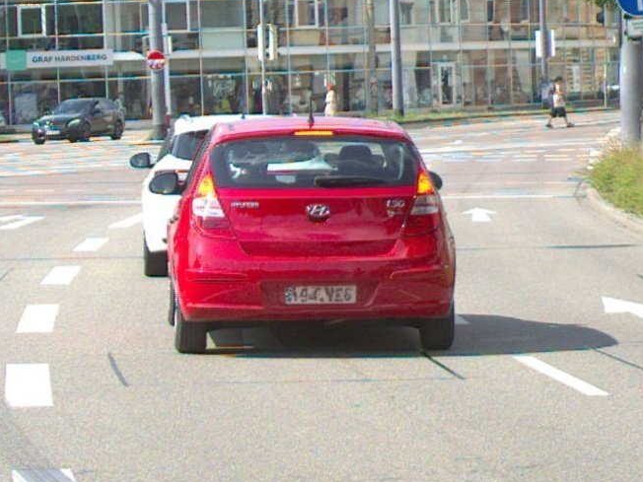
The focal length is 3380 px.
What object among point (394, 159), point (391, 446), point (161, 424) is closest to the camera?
point (391, 446)

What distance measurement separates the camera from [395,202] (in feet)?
66.9

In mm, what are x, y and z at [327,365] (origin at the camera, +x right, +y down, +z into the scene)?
(39, 727, 20007)

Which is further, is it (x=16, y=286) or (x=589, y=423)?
(x=16, y=286)

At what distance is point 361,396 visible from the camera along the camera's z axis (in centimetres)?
1775

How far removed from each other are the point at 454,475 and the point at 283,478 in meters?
0.70

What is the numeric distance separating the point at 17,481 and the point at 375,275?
21.6 ft

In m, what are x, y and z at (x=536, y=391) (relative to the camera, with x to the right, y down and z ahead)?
(1.15, 0.79, 18.00)

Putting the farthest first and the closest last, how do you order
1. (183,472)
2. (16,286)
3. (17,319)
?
(16,286)
(17,319)
(183,472)

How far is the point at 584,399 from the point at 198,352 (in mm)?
4015

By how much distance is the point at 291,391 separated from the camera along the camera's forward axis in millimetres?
18200

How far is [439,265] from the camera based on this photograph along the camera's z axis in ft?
66.7

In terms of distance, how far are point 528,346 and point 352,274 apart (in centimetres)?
142

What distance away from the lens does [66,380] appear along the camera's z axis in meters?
18.9

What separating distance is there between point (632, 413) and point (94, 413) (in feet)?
8.81

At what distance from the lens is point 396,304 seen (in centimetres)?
2014

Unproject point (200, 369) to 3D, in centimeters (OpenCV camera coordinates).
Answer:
(-70, 74, 1964)

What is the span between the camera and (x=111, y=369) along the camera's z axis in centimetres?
1962

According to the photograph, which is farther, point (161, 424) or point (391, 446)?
point (161, 424)

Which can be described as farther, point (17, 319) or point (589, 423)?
point (17, 319)

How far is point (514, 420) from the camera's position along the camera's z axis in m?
16.3

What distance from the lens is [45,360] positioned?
802 inches

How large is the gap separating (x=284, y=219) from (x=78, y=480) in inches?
259
